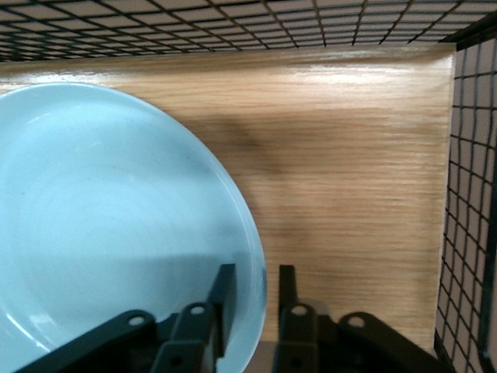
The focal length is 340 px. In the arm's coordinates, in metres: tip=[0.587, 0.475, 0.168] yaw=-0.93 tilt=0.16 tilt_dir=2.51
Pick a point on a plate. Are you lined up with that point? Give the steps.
Plate: pixel (123, 215)
Where the gripper would land: (259, 287)
Offset right in the image ≈ -0.074 m
Offset up in the image ≈ 0.031 m
Image right, in the arm's axes = (cos(yaw), sin(yaw)) = (cos(-0.93), sin(-0.93)) = (0.598, -0.802)
Image up, in the arm's axes = (-sin(yaw), cos(yaw)) = (0.802, 0.598)
Move = offset right × image right + offset up × image up = -0.074 × (0.598, -0.802) + 0.031 × (0.802, 0.598) = (-0.019, 0.078) m
Goal = tip + move = (0.587, 0.475) + (-0.019, 0.078) = (0.568, 0.553) m
Length of the move = √((-0.019)² + 0.078²) = 0.080 m
Lined up (within 0.02 m)? 0.080 ≥ 0.02, so no
